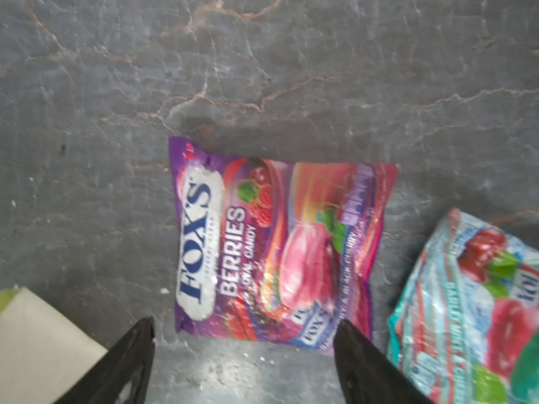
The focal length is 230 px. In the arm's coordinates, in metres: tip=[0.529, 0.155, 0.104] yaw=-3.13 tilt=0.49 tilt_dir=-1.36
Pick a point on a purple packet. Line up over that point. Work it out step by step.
Purple packet: pixel (279, 247)
Going straight down, the gripper lands at: (251, 282)
Offset right in the image ≈ 0.017 m
Offset up in the image ≈ 0.022 m
Image right, in the arm's axes = (cos(yaw), sin(yaw)) = (cos(-3.13), sin(-3.13)) = (-1.000, -0.012)
Image up, in the arm's axes = (-sin(yaw), cos(yaw)) = (0.012, -1.000)
Move = offset right × image right + offset up × image up = 0.017 × (-1.000, -0.012) + 0.022 × (0.012, -1.000) = (-0.017, -0.022) m
New position = tip + move = (0.529, 0.155) + (-0.017, -0.022) = (0.512, 0.133) m
Length of the move = √((-0.017)² + (-0.022)²) = 0.028 m
Lined up before moving (within 0.02 m)? 0.028 ≥ 0.02, so no
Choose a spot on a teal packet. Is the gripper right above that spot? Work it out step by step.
Teal packet: pixel (503, 304)
Going straight down, the gripper lands at: (251, 282)
Offset right in the image ≈ 0.147 m
Offset up in the image ≈ -0.008 m
Image right, in the arm's axes = (cos(yaw), sin(yaw)) = (cos(-3.13), sin(-3.13)) = (-1.000, -0.012)
Image up, in the arm's axes = (-sin(yaw), cos(yaw)) = (0.012, -1.000)
Move = offset right × image right + offset up × image up = 0.147 × (-1.000, -0.012) + (-0.008) × (0.012, -1.000) = (-0.147, 0.006) m
New position = tip + move = (0.529, 0.155) + (-0.147, 0.006) = (0.382, 0.161) m
Length of the move = √((-0.147)² + 0.006²) = 0.147 m
Lined up (within 0.02 m)? 0.147 ≥ 0.02, so no
